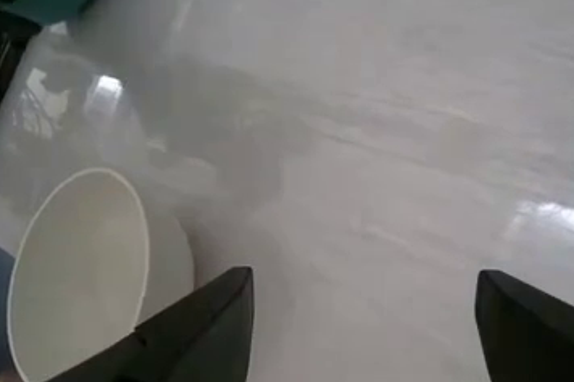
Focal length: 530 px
Operator question: is the white bowl near (103, 261) to the gripper's left in this view? (yes/no)
=> Yes.
I need the approach-axis distance from the fingertips to the white bowl near (103, 261). A rough figure will do.
=> 0.26 metres.
